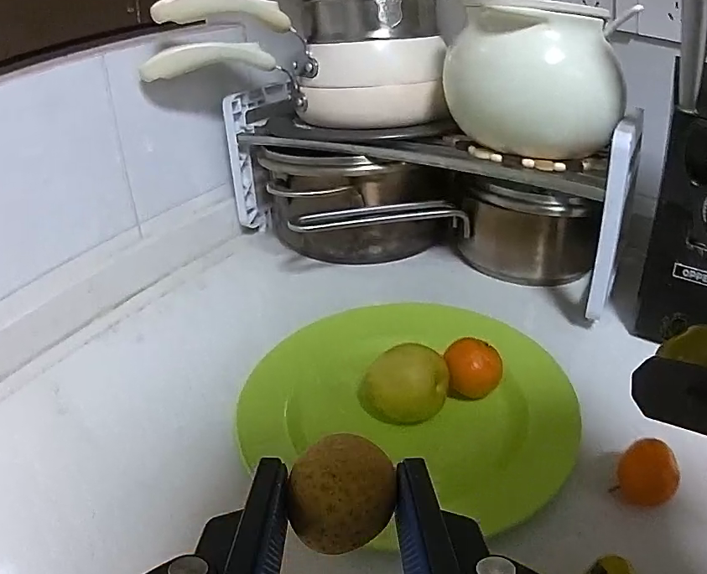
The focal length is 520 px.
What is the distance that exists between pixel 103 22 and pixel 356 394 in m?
0.463

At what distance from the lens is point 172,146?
1.667ft

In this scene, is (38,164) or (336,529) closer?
(336,529)

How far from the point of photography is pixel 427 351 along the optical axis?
317mm

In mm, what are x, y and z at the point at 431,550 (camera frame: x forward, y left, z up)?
(81, -14, -46)

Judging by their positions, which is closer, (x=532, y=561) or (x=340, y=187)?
(x=532, y=561)

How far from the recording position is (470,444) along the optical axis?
30.3cm

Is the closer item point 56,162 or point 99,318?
point 56,162

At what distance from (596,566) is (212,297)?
15.79 inches

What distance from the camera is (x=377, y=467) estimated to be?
4.32 inches

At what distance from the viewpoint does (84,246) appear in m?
0.452

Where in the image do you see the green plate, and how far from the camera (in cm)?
[547, 444], 28.5 cm

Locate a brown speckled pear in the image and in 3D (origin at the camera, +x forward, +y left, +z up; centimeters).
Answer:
[343,501], at (10.3, 0.2, -4.5)

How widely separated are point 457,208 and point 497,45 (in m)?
0.179

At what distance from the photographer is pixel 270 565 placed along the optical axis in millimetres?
86

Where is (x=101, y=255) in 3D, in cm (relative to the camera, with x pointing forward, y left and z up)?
(47.1, 25.0, 3.5)

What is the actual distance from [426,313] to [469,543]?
0.325 m

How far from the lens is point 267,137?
0.504 metres

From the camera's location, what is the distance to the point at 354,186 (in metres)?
0.470
